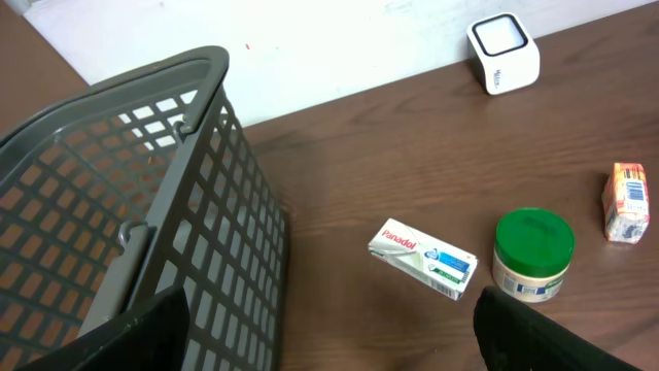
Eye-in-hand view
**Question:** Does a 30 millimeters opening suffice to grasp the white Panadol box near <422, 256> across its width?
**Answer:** no

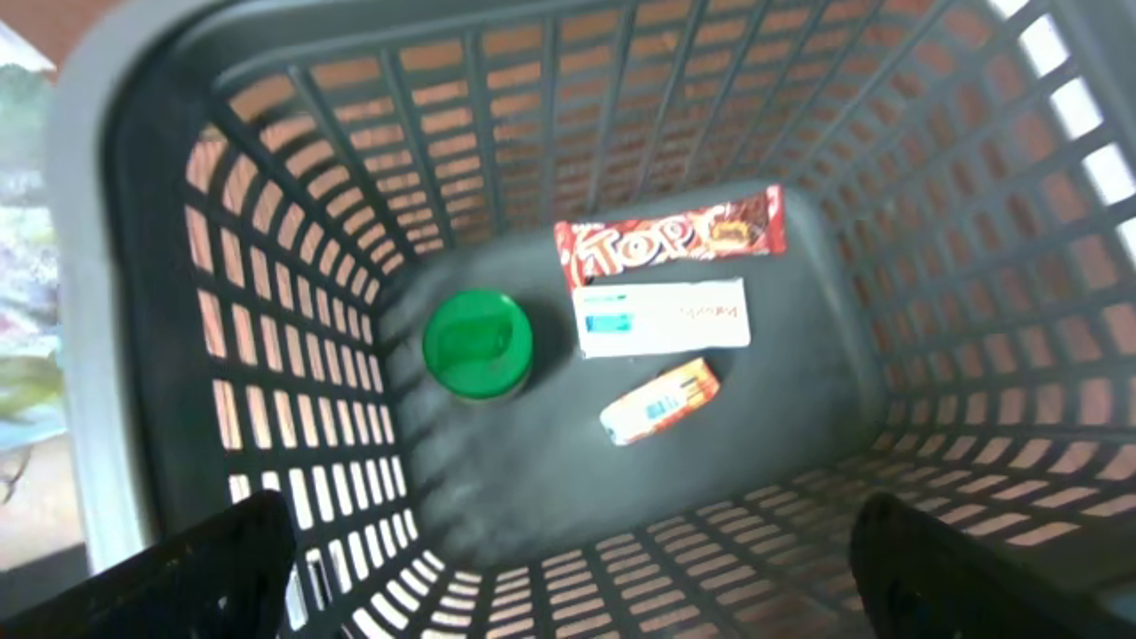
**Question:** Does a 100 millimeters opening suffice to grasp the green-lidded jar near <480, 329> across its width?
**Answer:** yes

